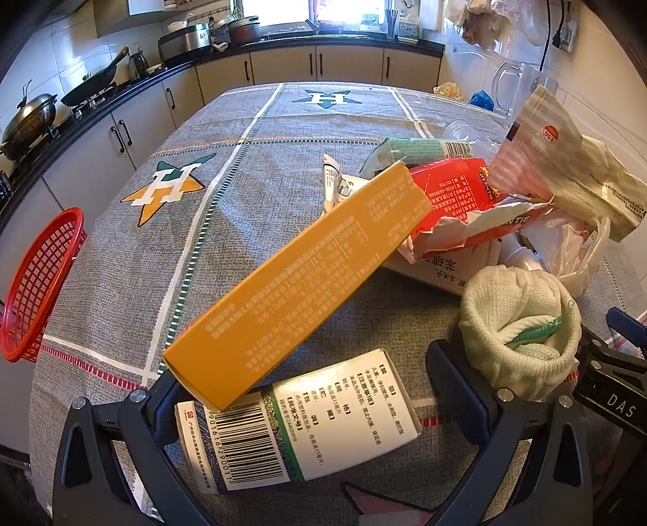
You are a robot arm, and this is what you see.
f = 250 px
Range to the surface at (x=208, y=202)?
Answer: Approximately 17.3 cm
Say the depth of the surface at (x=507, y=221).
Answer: Approximately 8.7 cm
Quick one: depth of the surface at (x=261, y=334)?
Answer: Approximately 6.4 cm
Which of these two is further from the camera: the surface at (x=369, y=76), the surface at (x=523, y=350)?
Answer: The surface at (x=369, y=76)
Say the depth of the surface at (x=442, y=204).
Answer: Approximately 11.6 cm
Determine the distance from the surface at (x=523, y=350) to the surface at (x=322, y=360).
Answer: Approximately 8.8 cm
